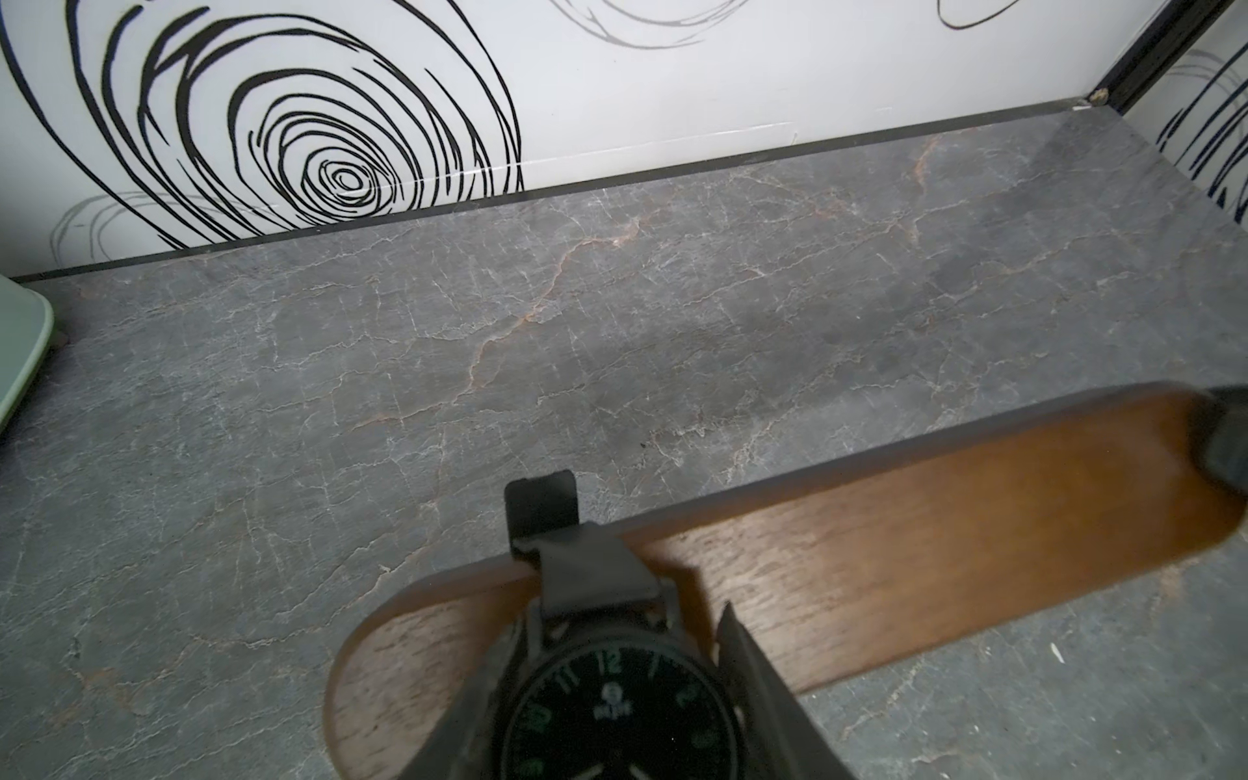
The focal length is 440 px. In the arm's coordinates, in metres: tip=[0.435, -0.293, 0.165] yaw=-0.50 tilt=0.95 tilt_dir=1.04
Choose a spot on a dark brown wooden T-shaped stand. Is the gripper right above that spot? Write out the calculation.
Dark brown wooden T-shaped stand: at (886, 550)
Where the gripper would land: (620, 640)
Offset right in the image ≈ 0.065 m
Offset up in the image ≈ 0.018 m
Image right, in the arm's axes = (cos(yaw), sin(yaw)) = (cos(-0.50), sin(-0.50)) = (0.878, -0.479)
Image up, in the arm's axes = (-sin(yaw), cos(yaw)) = (0.479, 0.878)
Move = offset right × image right + offset up × image up = 0.065 × (0.878, -0.479) + 0.018 × (0.479, 0.878) = (0.066, -0.015) m
Goal = tip + move = (0.435, -0.293) + (0.066, -0.015) = (0.501, -0.308) m
Length of the move = √(0.066² + (-0.015)²) = 0.068 m
Lined up (within 0.02 m)? 0.068 ≥ 0.02, so no
